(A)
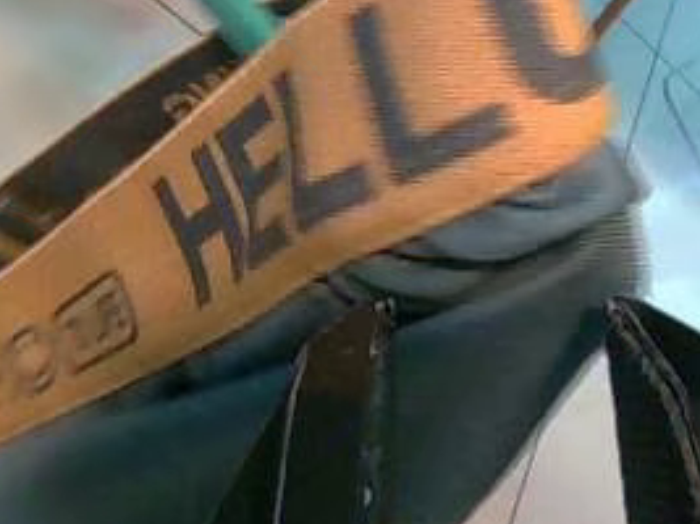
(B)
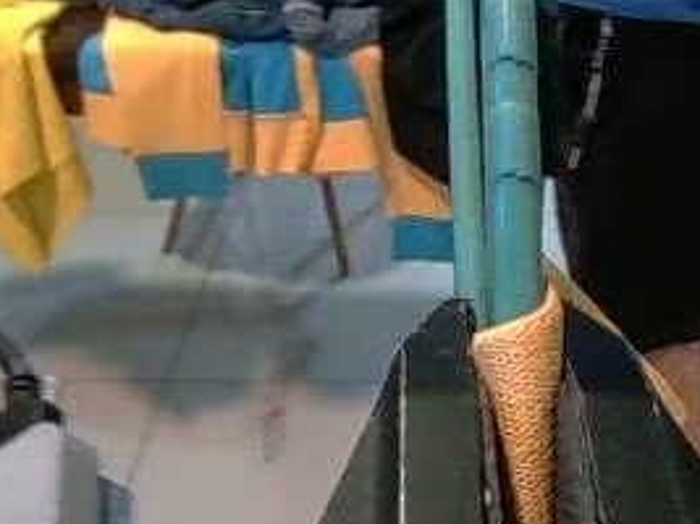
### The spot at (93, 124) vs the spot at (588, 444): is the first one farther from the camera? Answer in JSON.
{"estimate": true}

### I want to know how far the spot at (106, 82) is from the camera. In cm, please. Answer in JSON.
{"estimate_cm": 98.2}

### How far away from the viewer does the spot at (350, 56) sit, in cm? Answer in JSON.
{"estimate_cm": 95.7}

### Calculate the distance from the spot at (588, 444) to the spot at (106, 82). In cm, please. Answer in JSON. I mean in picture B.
{"estimate_cm": 95.4}

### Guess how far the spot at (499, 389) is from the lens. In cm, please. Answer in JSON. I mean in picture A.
{"estimate_cm": 11.6}

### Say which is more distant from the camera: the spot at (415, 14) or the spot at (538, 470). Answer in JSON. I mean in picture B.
{"estimate": "spot at (415, 14)"}

